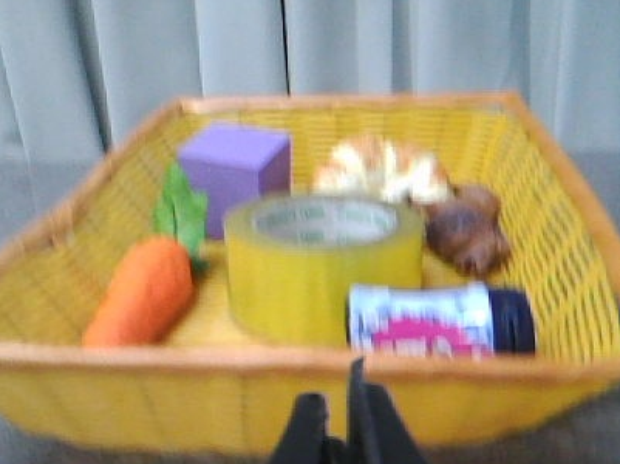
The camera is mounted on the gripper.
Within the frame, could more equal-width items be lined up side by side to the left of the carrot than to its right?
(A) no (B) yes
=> A
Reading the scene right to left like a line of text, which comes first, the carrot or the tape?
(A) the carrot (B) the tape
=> B
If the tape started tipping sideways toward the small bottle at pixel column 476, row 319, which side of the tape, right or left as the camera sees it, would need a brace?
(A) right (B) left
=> A
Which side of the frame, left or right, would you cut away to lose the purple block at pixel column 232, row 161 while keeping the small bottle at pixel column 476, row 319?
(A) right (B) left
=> B
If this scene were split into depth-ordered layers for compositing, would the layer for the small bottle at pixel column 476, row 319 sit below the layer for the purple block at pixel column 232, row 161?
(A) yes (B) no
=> B
